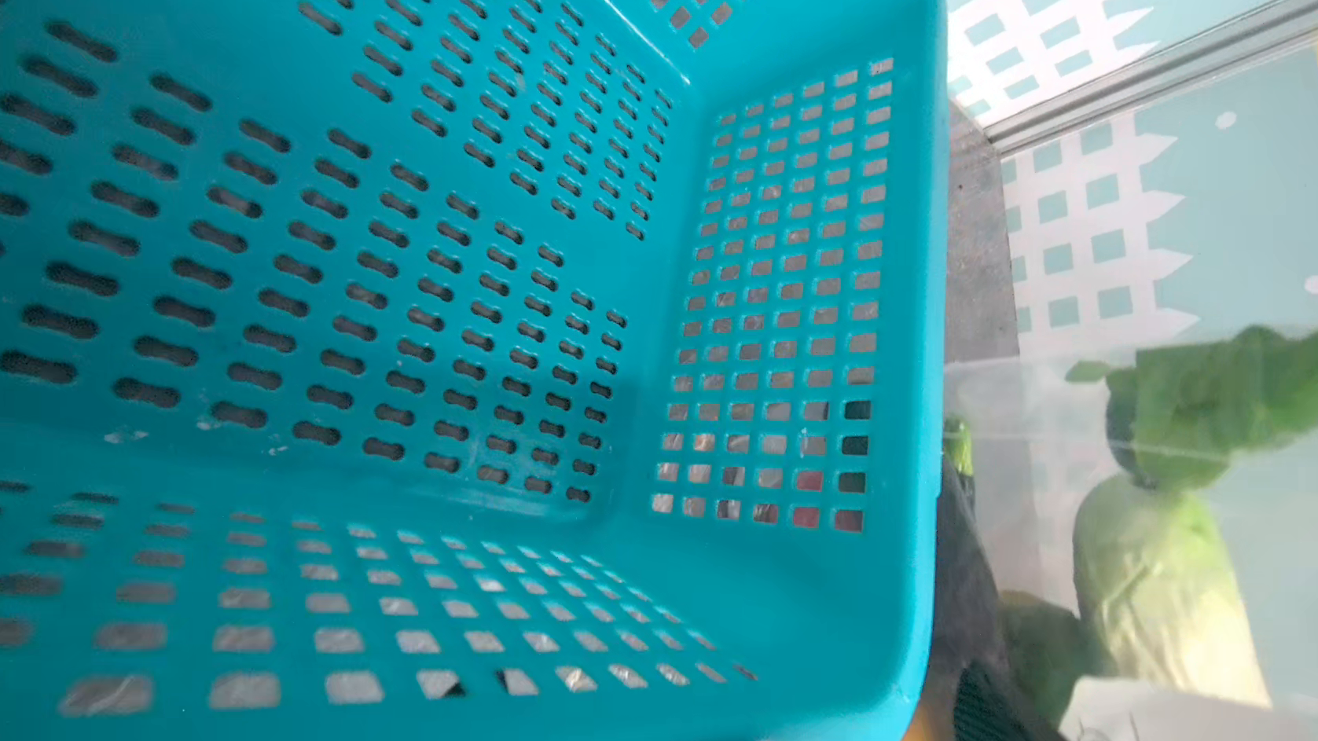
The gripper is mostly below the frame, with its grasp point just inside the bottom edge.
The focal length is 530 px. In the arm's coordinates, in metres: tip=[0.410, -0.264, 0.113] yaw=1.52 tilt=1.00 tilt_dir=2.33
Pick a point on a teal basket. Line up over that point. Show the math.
Teal basket: pixel (455, 244)
Spot straight below the gripper: (488, 620)
Error right in the picture ≈ -0.020 m
Error up in the picture ≈ 0.105 m
Picture right, in the arm's axes = (cos(yaw), sin(yaw)) = (cos(1.52), sin(1.52)) = (0.051, 0.999)
Picture up, in the arm's axes = (-sin(yaw), cos(yaw)) = (-0.999, 0.051)
Move = error right × picture right + error up × picture up = -0.020 × (0.051, 0.999) + 0.105 × (-0.999, 0.051) = (-0.106, -0.015) m
Goal = tip + move = (0.410, -0.264) + (-0.106, -0.015) = (0.304, -0.279) m
Distance to move = √((-0.106)² + (-0.015)²) = 0.107 m
Lined up to begin with (within 0.02 m)? 0.107 ≥ 0.02, so no
